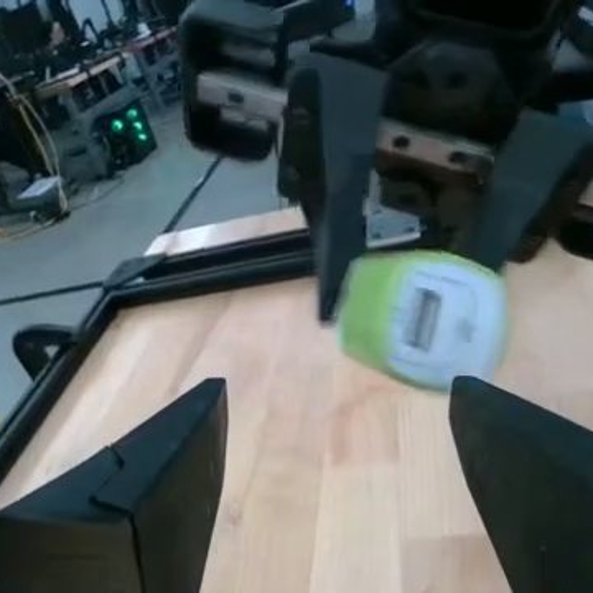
**Is the gripper currently to the right of the small green-edged charger, so that it must move left?**
No

**For the hand to aim right at the small green-edged charger, up or down according to its camera? Use a full sentence.**
In image space, the end effector points at the small green-edged charger after moving up.

**By how much should the gripper move forward to bring its tips level with the small green-edged charger? Use a full sentence.**
Along the gripper's pointing direction, the small green-edged charger lies ahead of the fingertips by 10 millimeters.

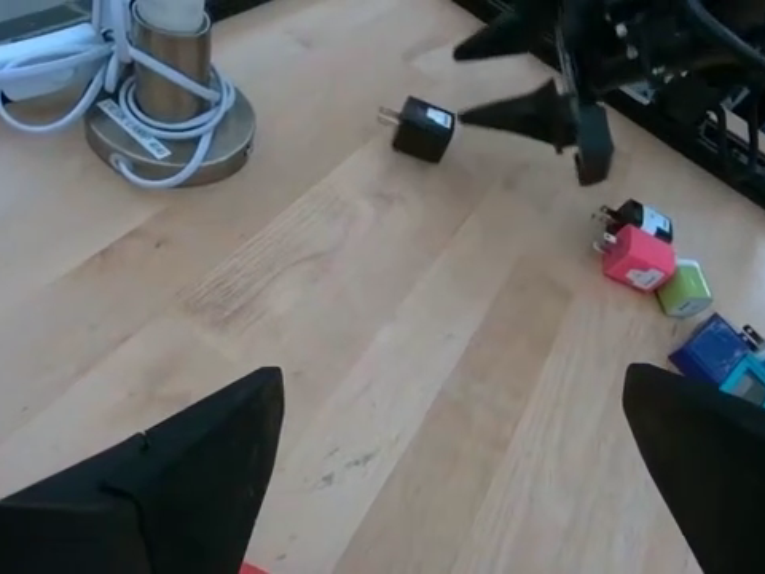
**For the hand to aim right at the black plug near x=426, y=125, up or down according to its camera? Use a full sentence.**
In image space, the end effector points at the black plug near x=426, y=125 after moving up.

**By how much should the gripper move forward to bring its tips level with the black plug near x=426, y=125? Use a full sentence.**
Along the gripper's pointing direction, the black plug near x=426, y=125 lies ahead of the fingertips by 295 millimeters.

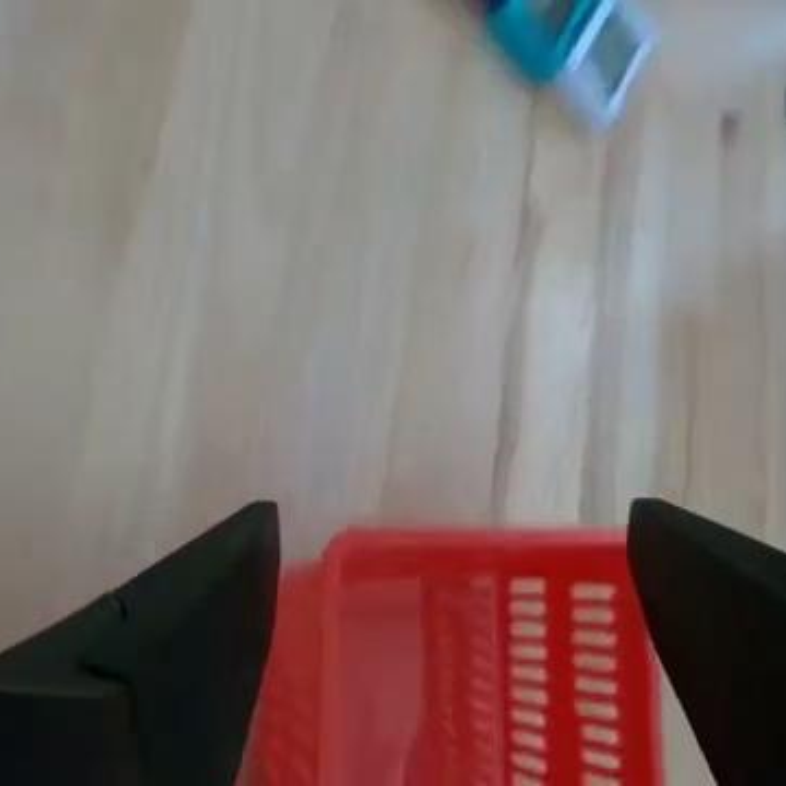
**For the hand to aim right at the red basket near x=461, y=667, up or down according to its camera? Use a full sentence.**
In image space, the end effector points at the red basket after moving down.

**By how much should the gripper move forward to bring its tips level with the red basket? Use a full sentence.**
Along the gripper's pointing direction, the red basket lies ahead of the fingertips by 89 millimeters.

